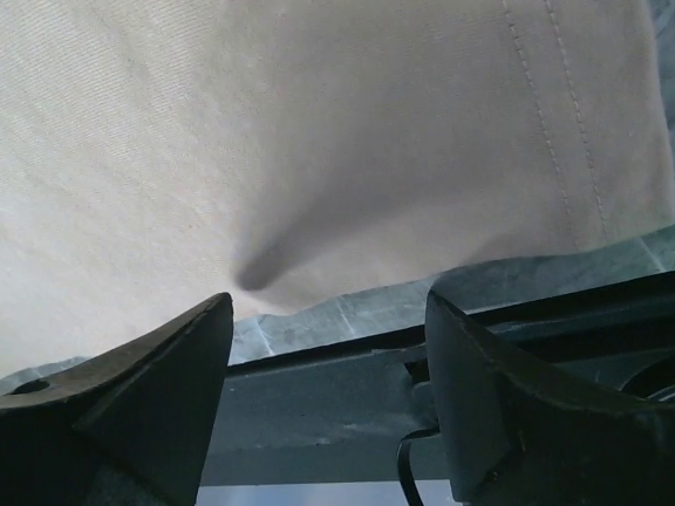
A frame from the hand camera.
### Forward gap along the gripper's axis between gripper tips and the tan cloth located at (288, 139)? Use millimetres.
12

